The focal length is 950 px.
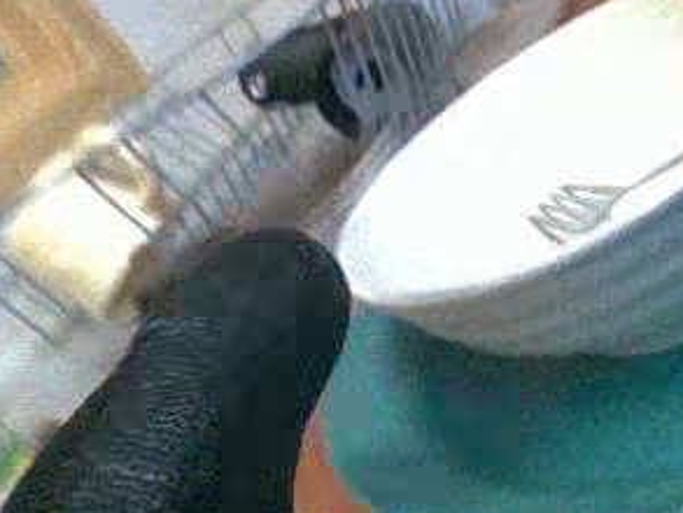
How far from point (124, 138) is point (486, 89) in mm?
288

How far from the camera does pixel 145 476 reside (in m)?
0.065

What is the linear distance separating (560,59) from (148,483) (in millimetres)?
281

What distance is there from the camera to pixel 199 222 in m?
0.576

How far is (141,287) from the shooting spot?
0.567 meters

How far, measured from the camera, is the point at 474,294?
0.674 feet

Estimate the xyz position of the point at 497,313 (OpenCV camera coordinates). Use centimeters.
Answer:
(3.5, 1.3, 21.1)

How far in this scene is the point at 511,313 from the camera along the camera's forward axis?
209 mm

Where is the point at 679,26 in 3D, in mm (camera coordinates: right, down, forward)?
(107, -73, 286)

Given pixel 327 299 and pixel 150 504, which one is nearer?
pixel 150 504

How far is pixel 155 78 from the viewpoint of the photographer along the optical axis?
0.801m

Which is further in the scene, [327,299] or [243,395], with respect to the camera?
[327,299]

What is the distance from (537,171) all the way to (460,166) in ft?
0.088

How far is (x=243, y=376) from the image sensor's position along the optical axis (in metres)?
0.076

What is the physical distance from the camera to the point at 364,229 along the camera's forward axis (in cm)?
30.4

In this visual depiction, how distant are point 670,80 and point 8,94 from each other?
0.580 metres

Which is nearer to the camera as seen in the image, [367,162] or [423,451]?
[423,451]
